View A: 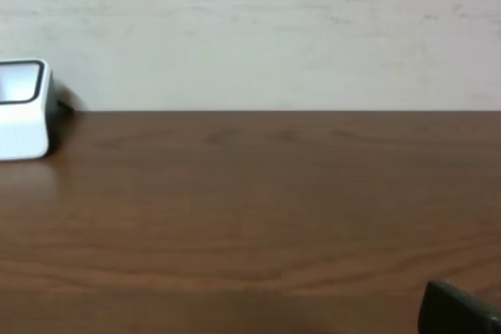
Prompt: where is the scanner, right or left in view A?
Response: Left.

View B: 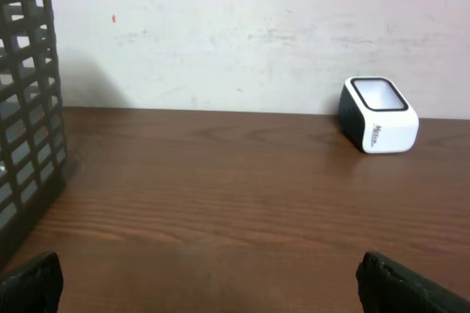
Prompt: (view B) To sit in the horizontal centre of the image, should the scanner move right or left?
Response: Left.

